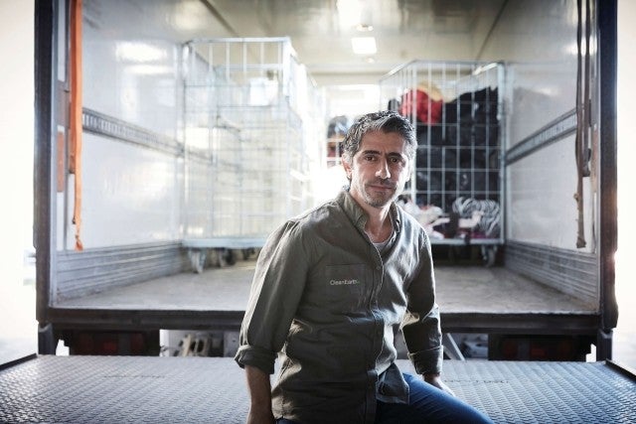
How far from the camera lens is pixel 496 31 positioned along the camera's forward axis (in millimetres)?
7191

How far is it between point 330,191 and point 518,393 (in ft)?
19.8

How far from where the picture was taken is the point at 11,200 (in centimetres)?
895

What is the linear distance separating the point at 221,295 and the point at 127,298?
0.61 meters

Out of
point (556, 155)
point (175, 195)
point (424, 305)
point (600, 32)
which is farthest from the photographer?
point (175, 195)

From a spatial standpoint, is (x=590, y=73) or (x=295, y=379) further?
(x=590, y=73)

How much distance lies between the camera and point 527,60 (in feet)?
18.4

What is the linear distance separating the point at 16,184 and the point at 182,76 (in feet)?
14.8

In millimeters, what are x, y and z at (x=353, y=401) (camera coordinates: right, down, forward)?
(112, 602, 1818)

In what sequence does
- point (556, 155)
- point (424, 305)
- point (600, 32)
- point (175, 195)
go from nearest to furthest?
point (424, 305), point (600, 32), point (556, 155), point (175, 195)

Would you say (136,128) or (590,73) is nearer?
(590,73)

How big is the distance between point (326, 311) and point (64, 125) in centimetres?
240

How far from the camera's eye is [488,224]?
6340 millimetres

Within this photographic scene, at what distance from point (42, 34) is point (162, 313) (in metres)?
1.69

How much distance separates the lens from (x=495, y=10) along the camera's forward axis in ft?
22.0

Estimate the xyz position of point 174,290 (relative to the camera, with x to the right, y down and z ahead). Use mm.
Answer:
(-1050, 574, 4195)

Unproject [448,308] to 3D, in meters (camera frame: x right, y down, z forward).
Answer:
(0.72, 0.53, 3.17)

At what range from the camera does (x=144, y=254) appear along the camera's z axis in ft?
16.1

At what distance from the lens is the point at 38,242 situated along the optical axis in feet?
10.3

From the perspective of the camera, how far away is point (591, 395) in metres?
2.51

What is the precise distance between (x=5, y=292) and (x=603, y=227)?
26.7 feet

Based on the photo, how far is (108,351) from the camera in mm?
3225

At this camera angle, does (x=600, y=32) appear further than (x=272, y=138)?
No
